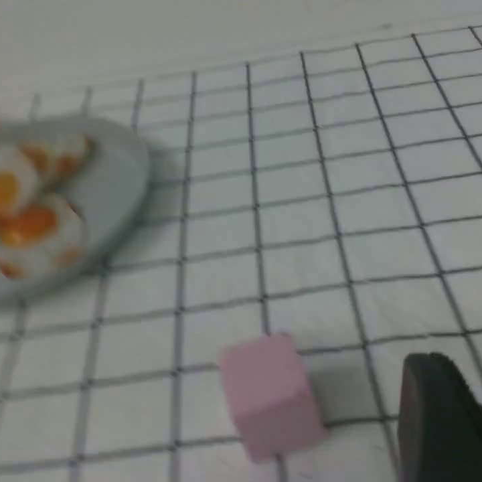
approx. length of the pink block @ [272, 395] = 5.2 centimeters
the pink block @ [272, 395] width (real) = 3.5 centimeters
estimated depth of the pink block @ [272, 395] = 24.3 centimeters
